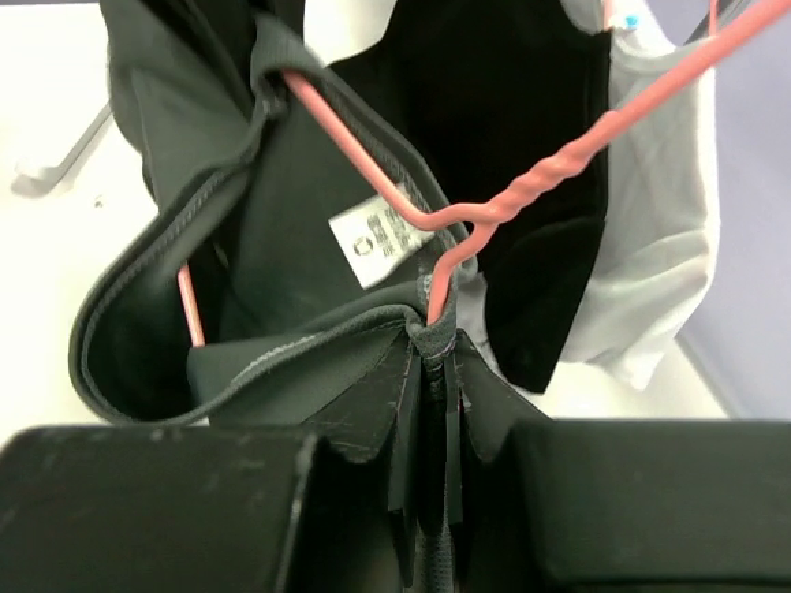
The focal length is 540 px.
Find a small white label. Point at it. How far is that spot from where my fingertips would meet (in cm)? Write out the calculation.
Where the fingertips would meet: at (432, 338), depth ~ 14.9 cm
Small white label: at (375, 237), depth ~ 17.3 cm
Forward = object depth - fingertip depth = 17.3 - 14.9 = 2.4 cm
Right of the fingertips ~ -1.8 cm
Down from the fingertips ~ -2.9 cm
Straight-line distance = sqrt(forward**2 + right**2 + down**2) = sqrt(2.4**2 + (-1.8)**2 + (-2.9)**2) = 4.2 cm
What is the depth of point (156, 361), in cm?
20.8
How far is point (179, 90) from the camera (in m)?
0.186
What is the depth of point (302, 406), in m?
0.164
